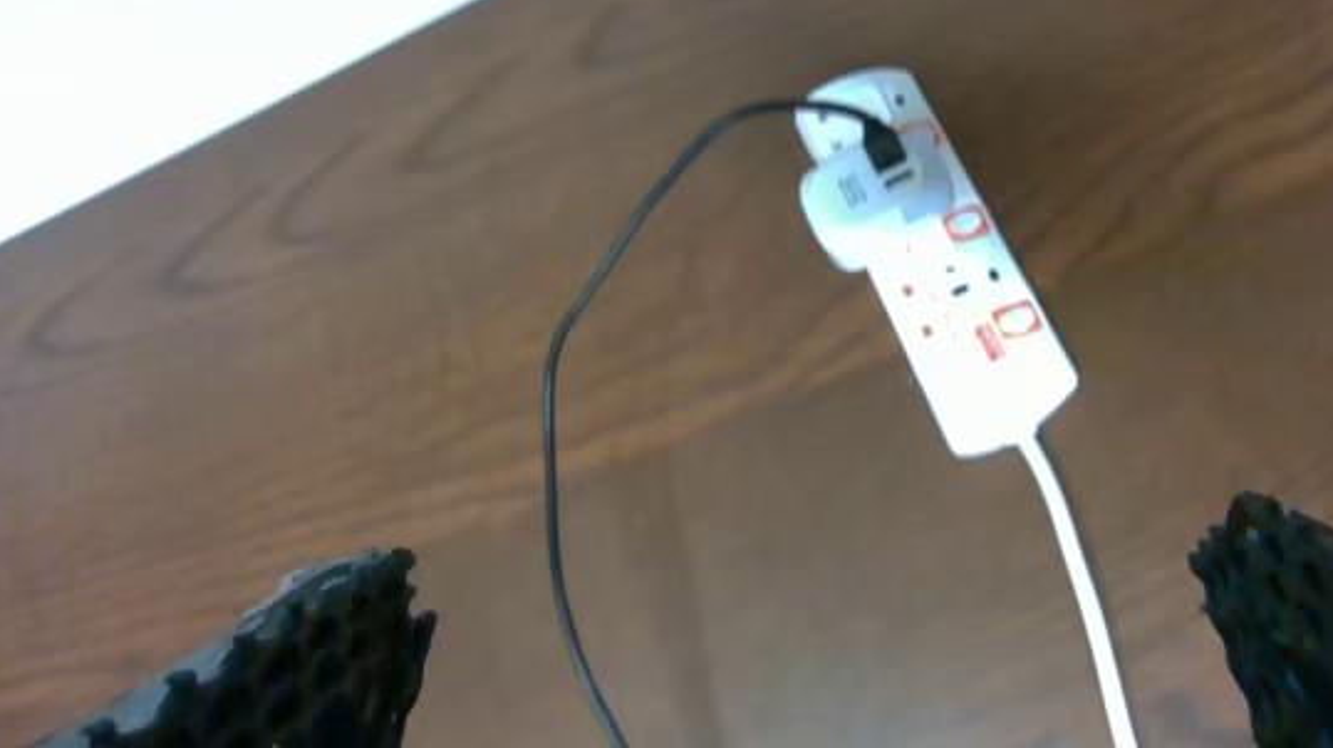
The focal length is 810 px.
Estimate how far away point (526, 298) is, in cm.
46.9
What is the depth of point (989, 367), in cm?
36.8
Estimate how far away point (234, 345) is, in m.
0.513
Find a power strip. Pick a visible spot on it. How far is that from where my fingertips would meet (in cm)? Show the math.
Where the fingertips would meet: pixel (778, 594), depth ≈ 9.5 cm
Power strip: pixel (989, 360), depth ≈ 37.0 cm
Ahead = object depth - fingertip depth = 37.0 - 9.5 = 27.5 cm
Right of the fingertips ≈ 9.6 cm
Down from the fingertips ≈ -0.6 cm
Straight-line distance = √(ahead² + right² + down²) = √(27.5² + 9.6² + (-0.6)²) = 29.1 cm
